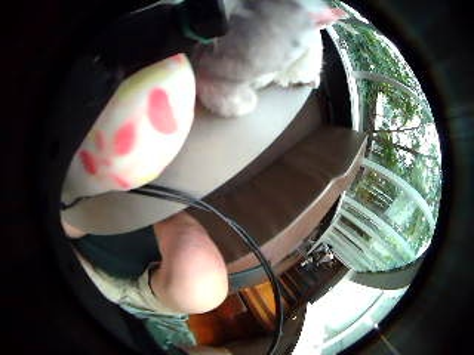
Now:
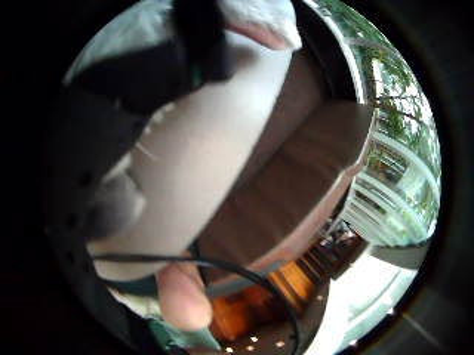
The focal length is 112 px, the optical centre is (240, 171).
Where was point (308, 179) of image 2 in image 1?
[303, 183]
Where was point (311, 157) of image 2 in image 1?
[307, 166]
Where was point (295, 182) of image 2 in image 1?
[291, 184]
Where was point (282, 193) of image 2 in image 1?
[279, 192]
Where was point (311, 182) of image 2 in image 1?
[306, 186]
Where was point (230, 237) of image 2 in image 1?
[225, 228]
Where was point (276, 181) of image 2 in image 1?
[274, 182]
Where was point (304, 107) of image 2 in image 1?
[305, 127]
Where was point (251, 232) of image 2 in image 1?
[247, 225]
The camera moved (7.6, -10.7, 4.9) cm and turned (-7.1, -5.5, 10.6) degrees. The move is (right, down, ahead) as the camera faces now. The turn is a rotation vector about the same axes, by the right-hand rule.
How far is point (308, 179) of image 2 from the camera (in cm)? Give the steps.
In image 1: (303, 183)
Lens distortion: too large to triangulate
Depth by eye ≈ 46.5 cm
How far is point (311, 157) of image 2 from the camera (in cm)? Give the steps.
In image 1: (307, 166)
Lens distortion: too large to triangulate
Depth by eye ≈ 51.1 cm
